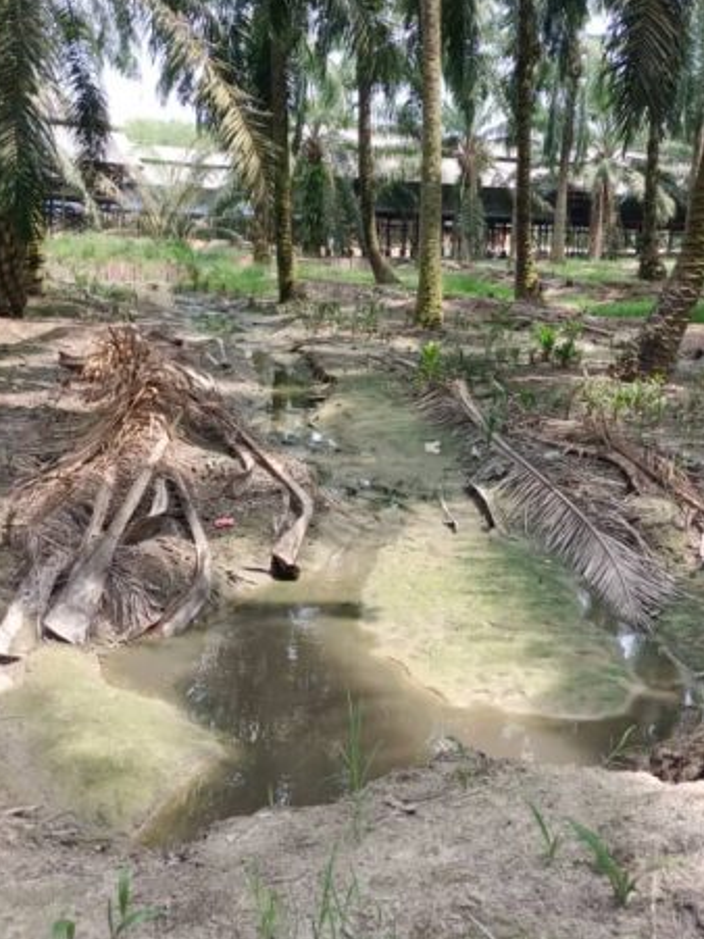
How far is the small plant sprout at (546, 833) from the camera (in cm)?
277.7
